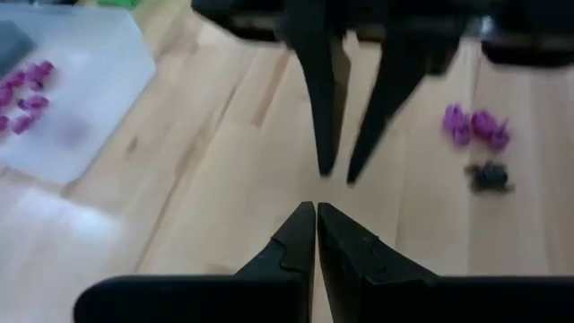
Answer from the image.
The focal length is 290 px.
| camera range to the purple trinket at pixel (x=475, y=126) | 0.226m |
| nearest pick (the black spider trinket at pixel (x=489, y=176), point (x=131, y=33)) | The black spider trinket at pixel (x=489, y=176) |
| nearer to lens (point (x=388, y=133) / point (x=172, y=37)) | Point (x=388, y=133) |
